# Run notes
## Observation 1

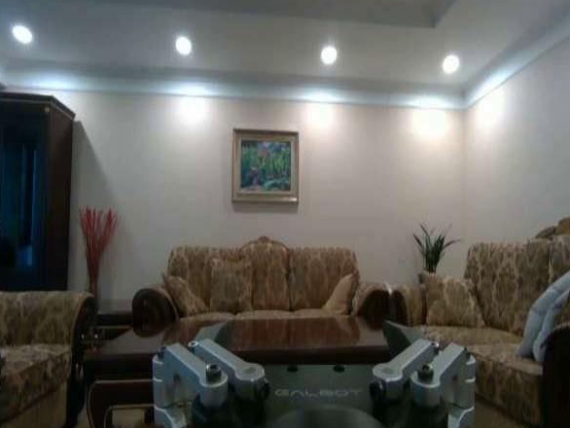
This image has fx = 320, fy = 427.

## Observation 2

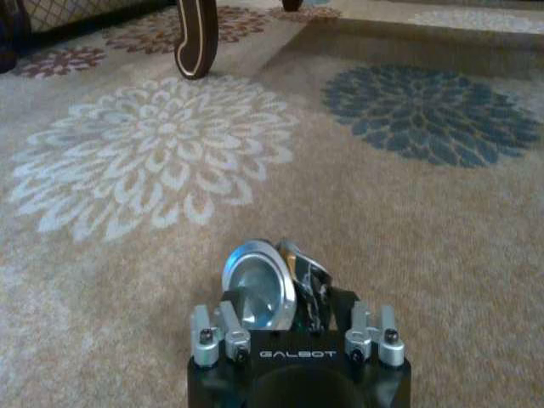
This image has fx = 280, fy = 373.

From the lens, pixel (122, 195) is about 0.36 metres away.
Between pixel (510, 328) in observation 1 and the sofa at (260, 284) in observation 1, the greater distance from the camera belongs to the sofa at (260, 284) in observation 1.
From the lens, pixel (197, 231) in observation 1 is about 3.65 metres away.
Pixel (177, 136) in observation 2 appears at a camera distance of 0.46 metres.
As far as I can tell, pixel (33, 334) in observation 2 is 0.24 metres from the camera.
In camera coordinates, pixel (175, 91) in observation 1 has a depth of 3.78 metres.
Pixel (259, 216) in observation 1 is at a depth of 3.73 metres.
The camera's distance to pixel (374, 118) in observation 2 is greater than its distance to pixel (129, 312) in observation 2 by 0.24 metres.
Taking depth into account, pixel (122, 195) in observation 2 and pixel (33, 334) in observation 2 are 0.15 metres apart.
